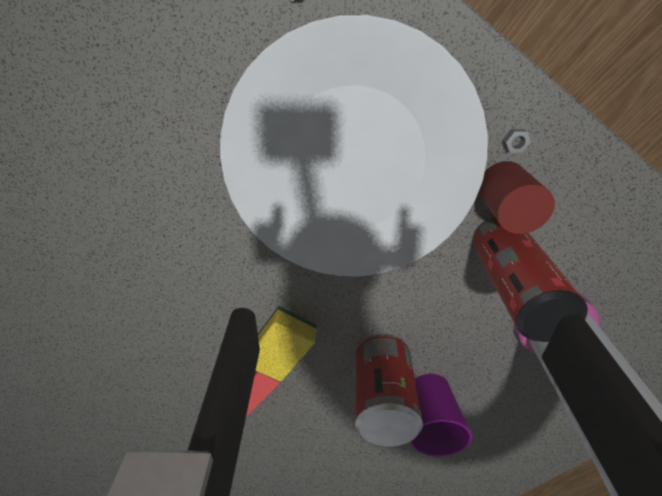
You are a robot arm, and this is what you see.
<question>Has the surface at <391, 160> got more than 20 cm of space between it and the camera?
A) Yes
B) No</question>
<answer>A</answer>
<question>Depth to the plate @ <354, 146>, please.
A) 16.6 cm
B) 36.1 cm
C) 3.5 cm
D) 7.6 cm</question>
<answer>B</answer>
<question>Distance between the cylinder @ <516, 197> and the plate @ <354, 146> please
A) 15.2 cm
B) 32.6 cm</question>
<answer>A</answer>
